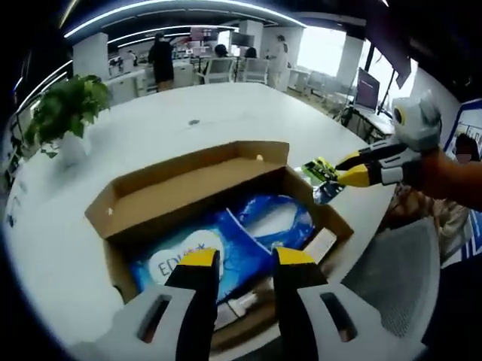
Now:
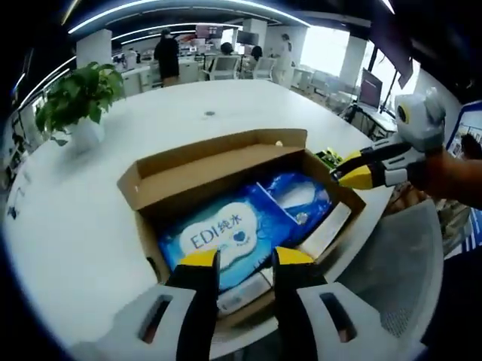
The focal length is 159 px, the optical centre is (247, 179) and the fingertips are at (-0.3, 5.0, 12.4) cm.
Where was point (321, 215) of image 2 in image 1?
[302, 241]
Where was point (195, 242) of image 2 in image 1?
[162, 269]
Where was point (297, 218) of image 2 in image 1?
[270, 248]
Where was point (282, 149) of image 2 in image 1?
[261, 165]
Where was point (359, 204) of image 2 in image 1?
[346, 231]
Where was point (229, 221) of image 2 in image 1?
[195, 250]
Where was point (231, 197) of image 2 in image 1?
[198, 224]
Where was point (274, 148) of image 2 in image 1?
[254, 164]
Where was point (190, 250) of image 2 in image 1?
[158, 277]
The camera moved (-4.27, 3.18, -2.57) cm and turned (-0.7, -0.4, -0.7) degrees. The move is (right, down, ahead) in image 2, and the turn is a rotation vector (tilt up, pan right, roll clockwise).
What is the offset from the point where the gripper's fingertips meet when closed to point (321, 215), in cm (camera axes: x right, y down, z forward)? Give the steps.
Same point in image 1: (302, 241)
Lens distortion: too large to triangulate
Depth by eye ≈ 24.4 cm
Right of the camera ≈ 12.6 cm
Down from the camera ≈ 6.2 cm
Offset = (right, down, depth) - fingertips = (12.6, 6.2, 24.4) - (-0.3, 5.0, 12.4) = (12.9, 1.2, 12.0) cm
Is that point where the fingertips would close? no
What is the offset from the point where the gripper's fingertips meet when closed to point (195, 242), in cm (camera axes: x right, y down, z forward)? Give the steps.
Same point in image 1: (162, 269)
Lens distortion: too large to triangulate
Depth by eye ≈ 18.9 cm
Right of the camera ≈ -6.8 cm
Down from the camera ≈ 8.3 cm
Offset = (right, down, depth) - fingertips = (-6.8, 8.3, 18.9) - (-0.3, 5.0, 12.4) = (-6.5, 3.3, 6.5) cm
Is that point where the fingertips would close? no
